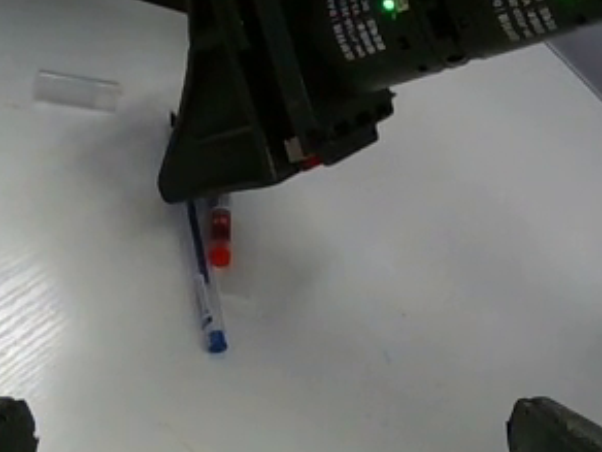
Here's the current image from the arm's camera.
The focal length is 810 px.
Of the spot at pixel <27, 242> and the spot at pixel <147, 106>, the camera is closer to the spot at pixel <27, 242>.
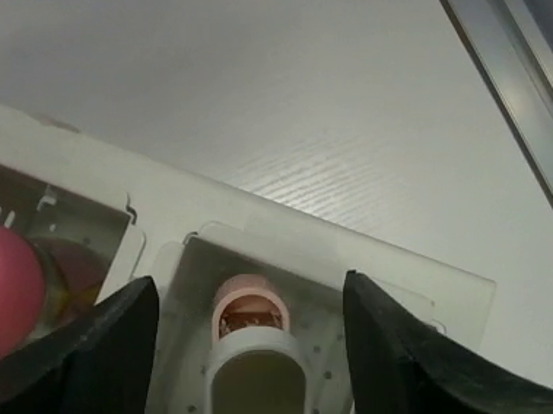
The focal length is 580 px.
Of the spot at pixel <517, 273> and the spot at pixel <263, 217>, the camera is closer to the spot at pixel <263, 217>.
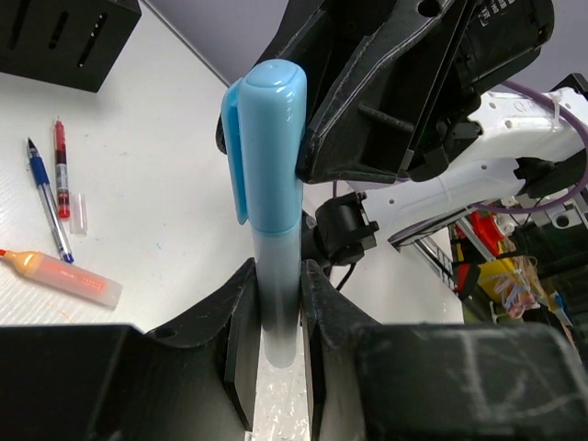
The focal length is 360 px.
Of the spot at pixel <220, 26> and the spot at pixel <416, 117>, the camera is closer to the spot at pixel <416, 117>.
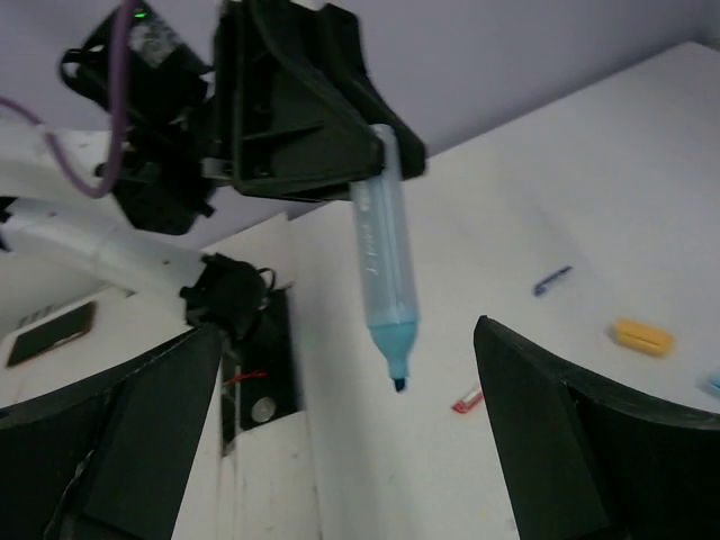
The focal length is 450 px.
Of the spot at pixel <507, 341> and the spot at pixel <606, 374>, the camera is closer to the spot at pixel <507, 341>.
